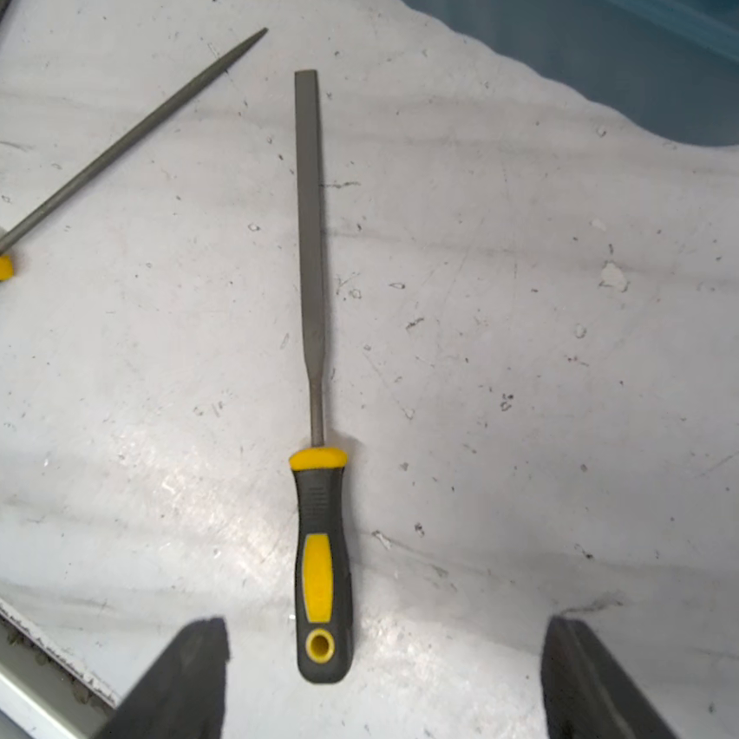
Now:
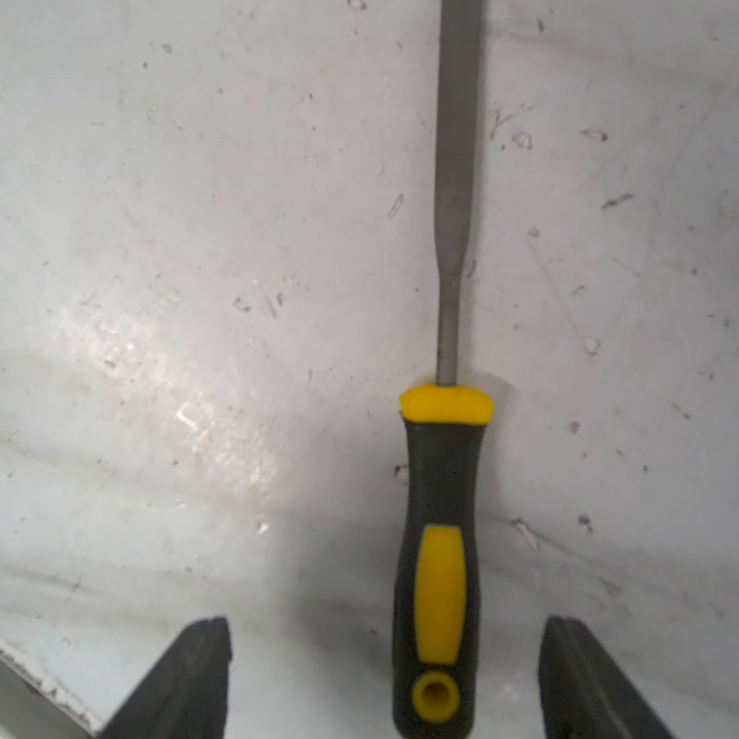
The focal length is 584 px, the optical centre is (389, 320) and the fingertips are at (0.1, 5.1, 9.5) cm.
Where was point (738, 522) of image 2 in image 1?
[516, 518]
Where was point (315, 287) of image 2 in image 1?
[240, 395]
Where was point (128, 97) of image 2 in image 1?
[127, 295]
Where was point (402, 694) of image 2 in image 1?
[300, 646]
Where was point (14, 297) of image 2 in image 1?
[63, 422]
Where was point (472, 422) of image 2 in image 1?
[332, 466]
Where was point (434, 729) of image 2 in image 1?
[321, 669]
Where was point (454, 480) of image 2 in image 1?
[322, 504]
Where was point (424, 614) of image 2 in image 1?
[309, 591]
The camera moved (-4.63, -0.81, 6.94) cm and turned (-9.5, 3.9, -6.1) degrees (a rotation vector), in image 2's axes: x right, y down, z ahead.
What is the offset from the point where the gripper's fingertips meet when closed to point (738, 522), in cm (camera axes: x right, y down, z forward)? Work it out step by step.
Match in image 1: (516, 518)
Lens distortion: small
Without the rotation = (516, 518) rotated by (9.5, -3.9, 6.1) degrees = (455, 423)
Disparity in x = 455 - 738 = -283 px
Pixels from centre = 455 - 389 = 66 px
Depth = (focal length · move right - pixels from centre · move ahead) / disparity = (584 · (-4.63) - 66 · 6.94) / (-283) = (-2703.92 - 458.04) / (-283) = -3161.96 / (-283) = 11.2 cm
Right of the camera ≈ 6.7 cm
Down from the camera ≈ 3.6 cm
Offset = (right, down, depth) - fingertips = (6.7, 3.6, 11.2) - (0.1, 5.1, 9.5) = (6.6, -1.5, 1.7) cm
Would the fingertips close on that exact spot? no
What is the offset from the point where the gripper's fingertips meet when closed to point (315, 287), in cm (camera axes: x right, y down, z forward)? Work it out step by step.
Match in image 1: (240, 395)
Lens distortion: small
Without the rotation = (240, 395) rotated by (9.5, -3.9, 6.1) degrees = (196, 280)
Disparity in x = 196 - 315 = -119 px
Pixels from centre = 196 - 389 = -193 px
Depth = (focal length · move right - pixels from centre · move ahead) / disparity = (584 · (-4.63) - (-193) · 6.94) / (-119) = (-2703.92 - (-1339.42)) / (-119) = -1364.5 / (-119) = 11.5 cm
Right of the camera = (x - centre x) · depth / focal length = (315 - 389) · 11.5 / 584 = -1.5 cm
Down from the camera = (y - centre y) · depth / focal length = (287 - 320) · 11.5 / 584 = -0.6 cm
Offset = (right, down, depth) - fingertips = (-1.5, -0.6, 11.5) - (0.1, 5.1, 9.5) = (-1.6, -5.7, 2.0) cm
Would the fingertips close on that exact spot? no
